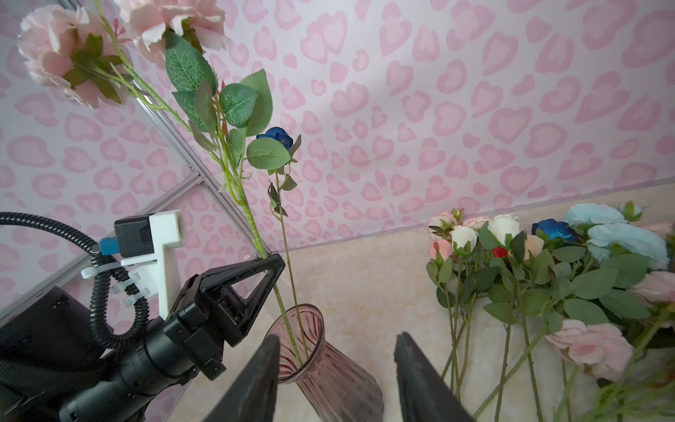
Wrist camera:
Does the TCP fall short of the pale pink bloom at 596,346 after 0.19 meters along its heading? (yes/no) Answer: No
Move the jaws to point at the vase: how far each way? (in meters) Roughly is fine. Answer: Right 0.01 meters, then down 0.27 meters
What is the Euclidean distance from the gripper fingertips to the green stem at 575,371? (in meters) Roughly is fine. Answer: 0.40 meters
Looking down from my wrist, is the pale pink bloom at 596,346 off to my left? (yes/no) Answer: No
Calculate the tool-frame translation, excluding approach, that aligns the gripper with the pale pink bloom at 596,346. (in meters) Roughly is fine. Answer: Right 0.32 meters, then down 0.17 meters
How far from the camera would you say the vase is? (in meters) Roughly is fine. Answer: 0.33 meters
